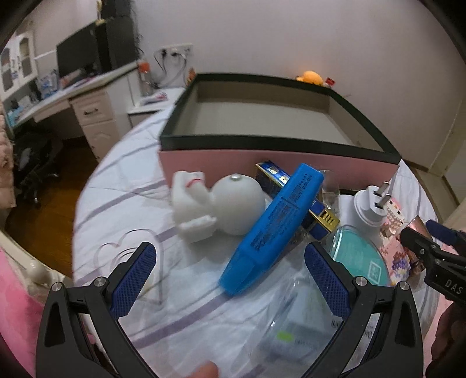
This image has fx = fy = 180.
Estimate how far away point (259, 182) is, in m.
0.159
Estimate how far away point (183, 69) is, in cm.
105.6
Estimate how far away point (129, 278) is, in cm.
7.2
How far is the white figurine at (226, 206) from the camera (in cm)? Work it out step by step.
True size ≈ 6.0 cm
Edges: (172, 206), (264, 206)
Apparent size = 264 - 172 = 92 px
Distance = focal length × true size / apparent size = 180 × 6.0 / 92 = 11.7 cm
